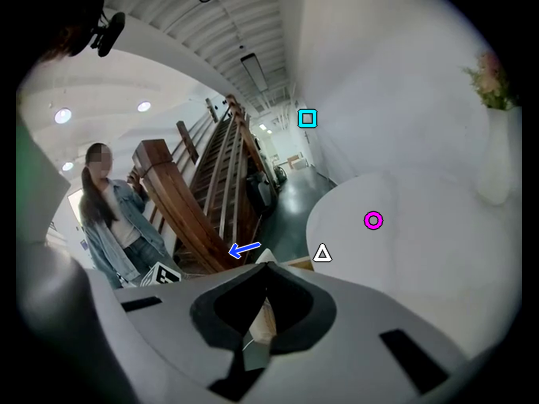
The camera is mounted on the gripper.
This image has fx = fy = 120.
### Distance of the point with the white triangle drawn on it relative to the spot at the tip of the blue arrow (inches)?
29.4

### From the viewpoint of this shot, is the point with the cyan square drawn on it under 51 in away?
No.

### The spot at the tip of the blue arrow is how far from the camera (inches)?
31.5

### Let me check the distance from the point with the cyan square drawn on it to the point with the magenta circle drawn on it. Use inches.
96.2

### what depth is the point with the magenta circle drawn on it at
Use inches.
8.0

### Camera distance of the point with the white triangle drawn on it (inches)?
8.0

